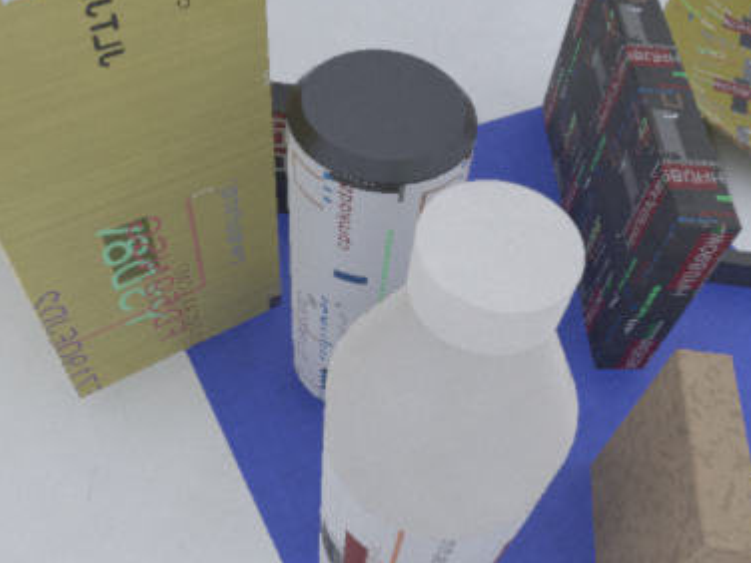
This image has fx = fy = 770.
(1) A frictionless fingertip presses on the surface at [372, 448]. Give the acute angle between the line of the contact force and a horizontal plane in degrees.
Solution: 25 degrees
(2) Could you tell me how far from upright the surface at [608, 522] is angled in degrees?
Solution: 0 degrees
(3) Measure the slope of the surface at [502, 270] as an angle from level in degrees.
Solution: 0 degrees
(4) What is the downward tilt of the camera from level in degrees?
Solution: 52 degrees
